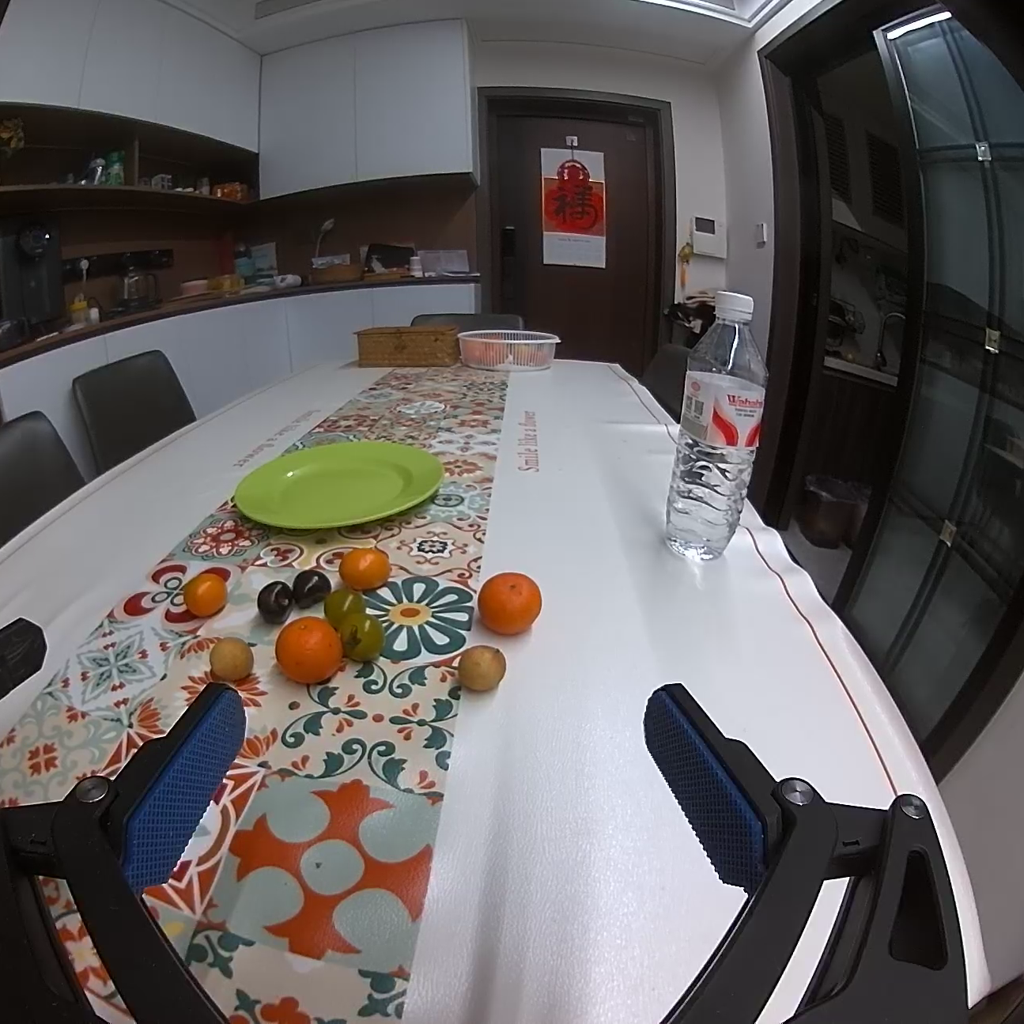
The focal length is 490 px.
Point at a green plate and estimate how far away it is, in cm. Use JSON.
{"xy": [348, 483], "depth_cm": 51.4}
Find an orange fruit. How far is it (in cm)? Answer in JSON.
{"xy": [510, 601], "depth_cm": 29.5}
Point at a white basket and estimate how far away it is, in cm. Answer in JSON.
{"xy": [493, 351], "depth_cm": 111.1}
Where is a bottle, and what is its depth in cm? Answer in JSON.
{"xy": [725, 379], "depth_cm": 30.4}
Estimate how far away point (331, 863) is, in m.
0.175
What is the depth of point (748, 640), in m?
0.289
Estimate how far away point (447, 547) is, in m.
0.406
